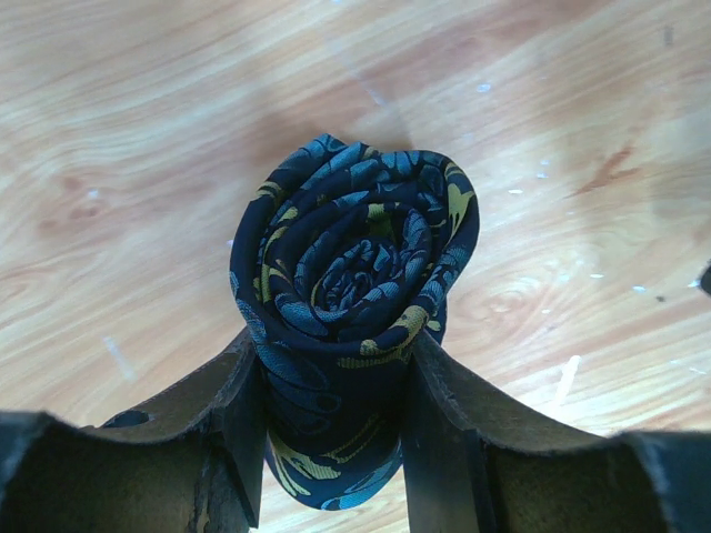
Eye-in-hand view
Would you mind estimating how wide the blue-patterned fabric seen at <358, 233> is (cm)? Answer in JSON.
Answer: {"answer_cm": 4}
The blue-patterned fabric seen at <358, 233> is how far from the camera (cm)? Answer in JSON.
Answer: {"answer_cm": 14}
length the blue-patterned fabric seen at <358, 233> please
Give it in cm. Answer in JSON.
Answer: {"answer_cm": 10}
